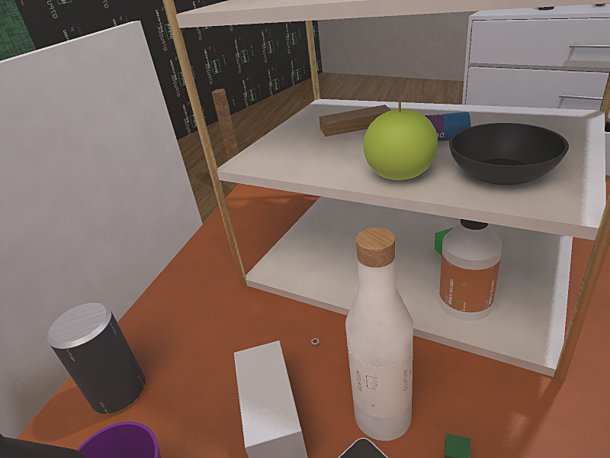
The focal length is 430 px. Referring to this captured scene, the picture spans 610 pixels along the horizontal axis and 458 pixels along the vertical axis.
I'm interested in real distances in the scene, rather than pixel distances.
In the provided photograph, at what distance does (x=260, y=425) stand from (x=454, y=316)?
279 mm

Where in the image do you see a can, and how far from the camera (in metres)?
(97, 357), 0.453 metres

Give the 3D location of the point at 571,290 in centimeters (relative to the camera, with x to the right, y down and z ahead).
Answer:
(35.7, 8.2, 57.1)

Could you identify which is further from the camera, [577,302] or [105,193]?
[105,193]

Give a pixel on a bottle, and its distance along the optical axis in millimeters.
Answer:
(380,341), 356 millimeters

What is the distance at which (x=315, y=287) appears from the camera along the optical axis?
2.039 feet

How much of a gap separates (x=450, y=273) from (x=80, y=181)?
0.654 m

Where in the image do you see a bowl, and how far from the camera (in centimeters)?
[507,152], 47.8 centimeters

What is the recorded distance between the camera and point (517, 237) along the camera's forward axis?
0.659m

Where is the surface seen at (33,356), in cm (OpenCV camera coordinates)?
(-45.0, 21.0, 70.6)

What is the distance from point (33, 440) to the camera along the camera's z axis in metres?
0.484

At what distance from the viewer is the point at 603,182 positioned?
16.44 inches

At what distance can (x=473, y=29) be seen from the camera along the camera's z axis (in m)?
1.603

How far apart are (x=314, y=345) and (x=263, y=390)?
12.6 cm

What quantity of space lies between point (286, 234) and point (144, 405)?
0.350 m

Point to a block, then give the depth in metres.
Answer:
(351, 120), 0.601 metres

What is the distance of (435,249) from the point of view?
65.6cm

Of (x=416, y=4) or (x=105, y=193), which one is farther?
(x=105, y=193)

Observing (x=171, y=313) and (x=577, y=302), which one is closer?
(x=577, y=302)

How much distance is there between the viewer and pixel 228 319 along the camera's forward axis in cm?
60.7

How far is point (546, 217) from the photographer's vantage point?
0.382m
